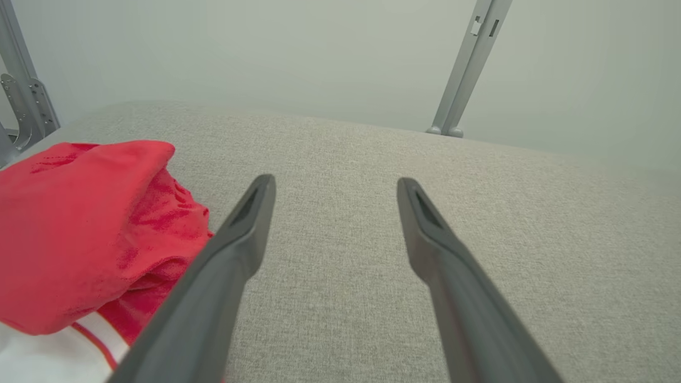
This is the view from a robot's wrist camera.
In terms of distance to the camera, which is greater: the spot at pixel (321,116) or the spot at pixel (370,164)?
the spot at pixel (321,116)
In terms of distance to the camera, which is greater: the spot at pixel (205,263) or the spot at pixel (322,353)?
the spot at pixel (322,353)
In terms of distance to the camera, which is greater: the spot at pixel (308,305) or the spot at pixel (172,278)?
the spot at pixel (308,305)
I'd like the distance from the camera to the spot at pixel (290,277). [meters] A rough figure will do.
0.22 m
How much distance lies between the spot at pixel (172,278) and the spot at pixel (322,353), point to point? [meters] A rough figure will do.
0.10 m
